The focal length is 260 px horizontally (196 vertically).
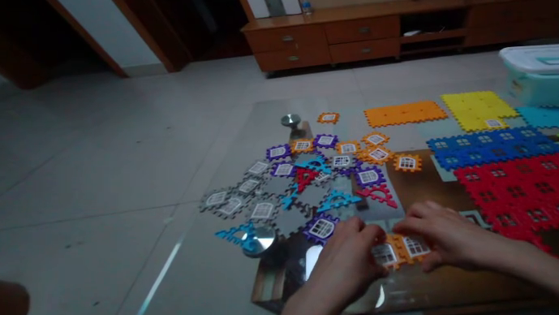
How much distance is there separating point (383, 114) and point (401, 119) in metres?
0.052

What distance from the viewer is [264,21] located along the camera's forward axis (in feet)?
5.789

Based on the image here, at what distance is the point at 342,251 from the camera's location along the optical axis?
329 millimetres

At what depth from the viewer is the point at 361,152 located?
0.530 metres

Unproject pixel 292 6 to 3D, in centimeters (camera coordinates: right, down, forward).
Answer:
(4.9, -141.7, 163.1)

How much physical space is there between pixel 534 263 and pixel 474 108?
468 mm

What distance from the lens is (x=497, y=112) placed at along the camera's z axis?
493 millimetres

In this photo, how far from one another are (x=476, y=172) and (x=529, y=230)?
131 millimetres

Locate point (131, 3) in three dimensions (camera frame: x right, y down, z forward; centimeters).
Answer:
(-108.5, -150.5, 196.8)

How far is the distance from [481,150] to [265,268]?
47.2cm

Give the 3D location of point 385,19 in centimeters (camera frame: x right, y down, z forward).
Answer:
(64.8, -116.0, 134.0)

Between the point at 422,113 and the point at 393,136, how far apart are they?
127 millimetres

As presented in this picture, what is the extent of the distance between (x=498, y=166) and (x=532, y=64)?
0.352 m

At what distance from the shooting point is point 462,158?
0.442 metres

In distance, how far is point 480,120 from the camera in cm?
49.2

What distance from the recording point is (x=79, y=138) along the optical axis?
1929 mm

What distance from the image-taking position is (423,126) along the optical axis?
0.535 metres

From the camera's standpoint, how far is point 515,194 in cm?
36.3
